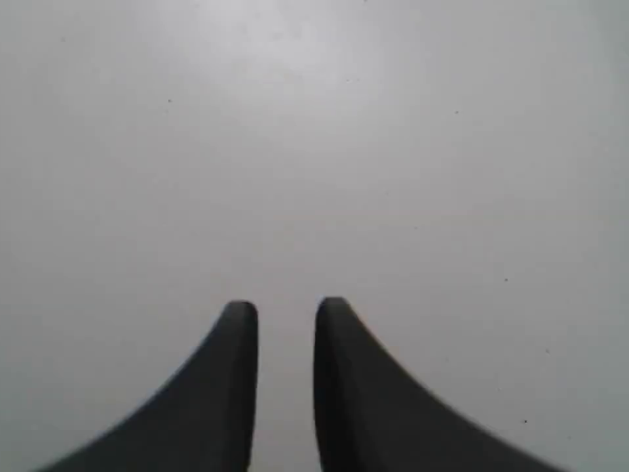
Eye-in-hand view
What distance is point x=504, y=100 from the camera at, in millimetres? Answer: About 247 millimetres.
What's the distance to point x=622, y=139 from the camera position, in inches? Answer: Roughly 9.9 inches from the viewpoint.
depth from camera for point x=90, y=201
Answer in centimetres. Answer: Close to 22.8 centimetres.
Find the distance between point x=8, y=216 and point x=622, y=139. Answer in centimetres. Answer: I get 24.9 centimetres.
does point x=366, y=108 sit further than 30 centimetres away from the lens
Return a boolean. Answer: false
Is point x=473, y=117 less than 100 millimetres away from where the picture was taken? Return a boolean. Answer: false
